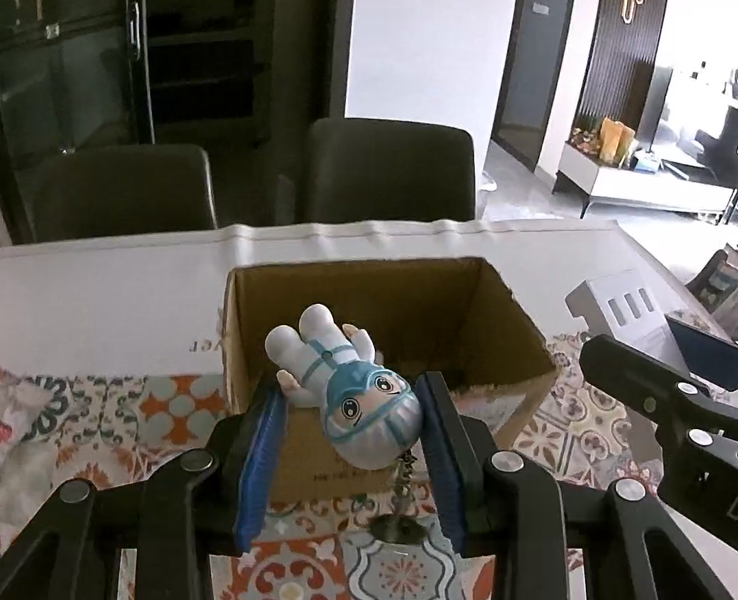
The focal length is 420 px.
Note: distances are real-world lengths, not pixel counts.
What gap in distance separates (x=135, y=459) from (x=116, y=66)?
143.7 cm

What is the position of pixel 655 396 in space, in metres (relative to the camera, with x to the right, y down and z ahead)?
(0.088, 0.030, 0.105)

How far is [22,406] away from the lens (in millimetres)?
320

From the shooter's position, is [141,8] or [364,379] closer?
[364,379]

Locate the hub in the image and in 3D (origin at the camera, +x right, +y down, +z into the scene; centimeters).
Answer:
(623, 305), at (10.3, 0.3, 14.8)

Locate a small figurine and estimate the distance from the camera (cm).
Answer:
(356, 394), 10.6 cm

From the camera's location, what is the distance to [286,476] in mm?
301

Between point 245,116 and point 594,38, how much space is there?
2.387 meters

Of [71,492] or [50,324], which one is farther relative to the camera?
[50,324]

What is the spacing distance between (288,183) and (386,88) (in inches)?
23.27

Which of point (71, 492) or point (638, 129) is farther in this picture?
point (638, 129)

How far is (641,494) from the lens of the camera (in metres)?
0.068

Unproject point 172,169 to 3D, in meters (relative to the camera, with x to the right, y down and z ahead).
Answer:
(-0.336, -0.220, 0.640)

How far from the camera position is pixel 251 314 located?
0.375 m

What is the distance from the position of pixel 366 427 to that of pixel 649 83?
134.16 inches

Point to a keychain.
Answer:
(401,511)

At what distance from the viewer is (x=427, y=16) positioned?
1.202 metres

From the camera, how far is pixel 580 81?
89.76 inches

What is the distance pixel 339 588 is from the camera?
289 mm

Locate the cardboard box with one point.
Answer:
[384, 319]

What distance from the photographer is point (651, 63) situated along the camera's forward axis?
2.180 metres
